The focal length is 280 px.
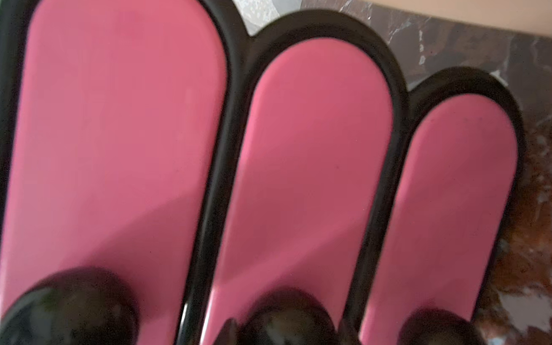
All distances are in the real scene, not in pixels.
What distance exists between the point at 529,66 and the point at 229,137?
13.7 cm

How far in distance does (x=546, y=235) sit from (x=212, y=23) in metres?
0.138

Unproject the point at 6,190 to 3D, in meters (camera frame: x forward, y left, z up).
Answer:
(0.077, 0.071, -0.004)

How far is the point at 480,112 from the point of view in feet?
0.325

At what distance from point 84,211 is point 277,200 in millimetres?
53

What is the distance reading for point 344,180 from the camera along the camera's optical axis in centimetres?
9.2

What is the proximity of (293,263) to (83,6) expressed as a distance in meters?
0.087

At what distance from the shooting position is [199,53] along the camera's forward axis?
78 millimetres

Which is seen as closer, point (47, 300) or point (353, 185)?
point (47, 300)

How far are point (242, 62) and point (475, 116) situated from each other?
0.083 metres

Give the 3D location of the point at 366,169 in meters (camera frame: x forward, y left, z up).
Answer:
(0.093, -0.030, 0.001)

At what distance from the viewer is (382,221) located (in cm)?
9.8

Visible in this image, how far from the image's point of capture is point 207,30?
0.255 ft

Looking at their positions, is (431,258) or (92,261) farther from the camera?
(431,258)

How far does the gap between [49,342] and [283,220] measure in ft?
0.204

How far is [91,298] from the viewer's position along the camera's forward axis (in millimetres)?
71

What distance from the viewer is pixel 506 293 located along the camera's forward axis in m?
0.115

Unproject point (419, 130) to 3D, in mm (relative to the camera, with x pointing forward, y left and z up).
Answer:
(96, -49, 13)

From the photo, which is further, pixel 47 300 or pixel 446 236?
pixel 446 236

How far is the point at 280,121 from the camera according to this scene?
0.279ft

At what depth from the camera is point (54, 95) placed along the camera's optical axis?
0.074 m
